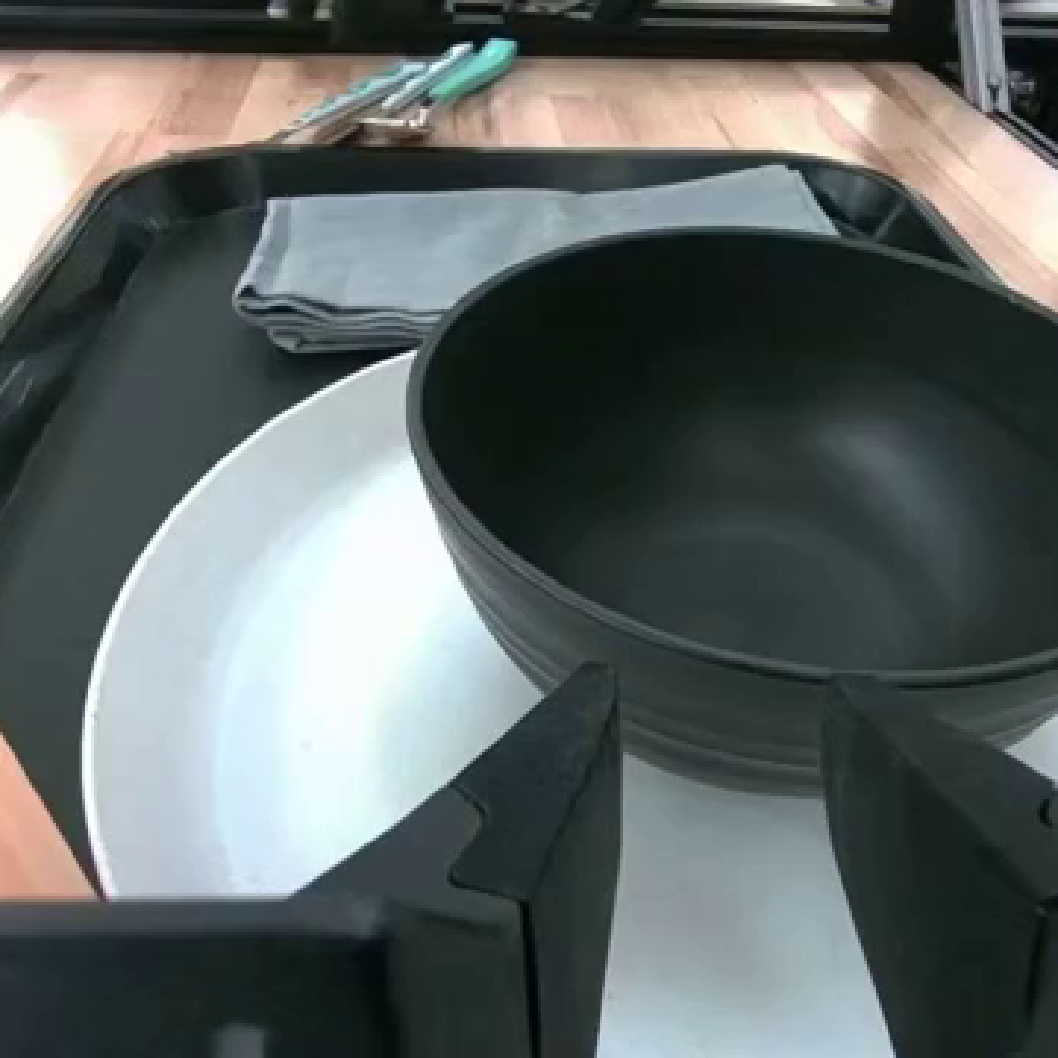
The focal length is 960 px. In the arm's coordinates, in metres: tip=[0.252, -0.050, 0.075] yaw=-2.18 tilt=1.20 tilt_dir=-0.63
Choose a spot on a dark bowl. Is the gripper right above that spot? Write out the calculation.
Dark bowl: pixel (806, 483)
Spot straight below the gripper: (663, 1026)
Gap right in the image ≈ 0.037 m
Gap up in the image ≈ 0.126 m
Image right, in the arm's axes = (cos(yaw), sin(yaw)) = (cos(-2.18), sin(-2.18)) = (-0.572, -0.820)
Image up, in the arm's axes = (-sin(yaw), cos(yaw)) = (0.820, -0.572)
Move = gap right · image right + gap up · image up = 0.037 · (-0.572, -0.820) + 0.126 · (0.820, -0.572) = (0.082, -0.102) m
Target = tip + move = (0.252, -0.050) + (0.082, -0.102) = (0.334, -0.152) m
Distance to move = √(0.082² + (-0.102)²) = 0.131 m
Lined up (within 0.02 m)? 0.131 ≥ 0.02, so no
